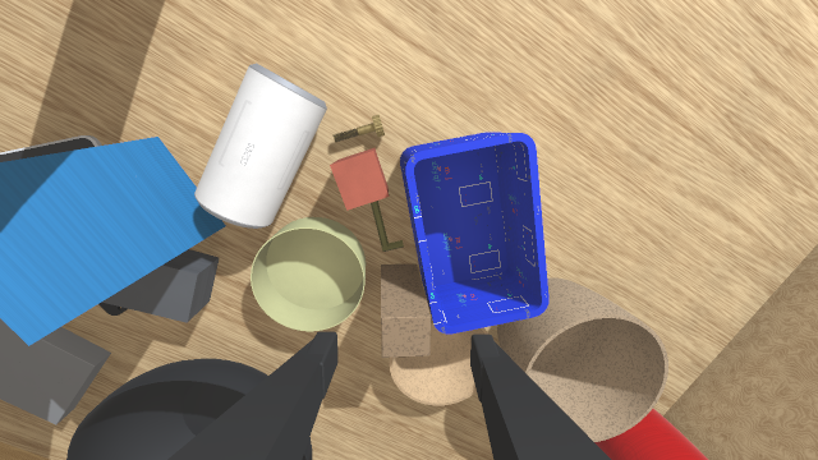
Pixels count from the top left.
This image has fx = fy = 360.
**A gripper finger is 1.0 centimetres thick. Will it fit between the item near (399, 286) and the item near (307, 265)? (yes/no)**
Yes

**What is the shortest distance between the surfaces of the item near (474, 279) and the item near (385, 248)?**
1.2 centimetres

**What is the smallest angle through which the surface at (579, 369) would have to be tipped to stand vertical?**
8°

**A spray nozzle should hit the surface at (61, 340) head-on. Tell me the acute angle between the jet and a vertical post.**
89°

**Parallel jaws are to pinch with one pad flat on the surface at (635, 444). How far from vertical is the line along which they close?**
89°

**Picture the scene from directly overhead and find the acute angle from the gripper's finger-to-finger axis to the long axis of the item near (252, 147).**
61°

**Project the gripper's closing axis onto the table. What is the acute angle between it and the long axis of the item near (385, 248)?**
77°

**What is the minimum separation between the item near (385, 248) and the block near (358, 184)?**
0.6 centimetres

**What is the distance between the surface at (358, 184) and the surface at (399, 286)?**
9.8 centimetres

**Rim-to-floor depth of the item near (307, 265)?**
4.0 centimetres

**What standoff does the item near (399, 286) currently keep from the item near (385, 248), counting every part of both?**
1.4 centimetres

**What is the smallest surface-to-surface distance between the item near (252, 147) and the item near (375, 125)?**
1.7 centimetres

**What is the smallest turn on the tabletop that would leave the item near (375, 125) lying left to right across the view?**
15°

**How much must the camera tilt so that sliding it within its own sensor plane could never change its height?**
16°

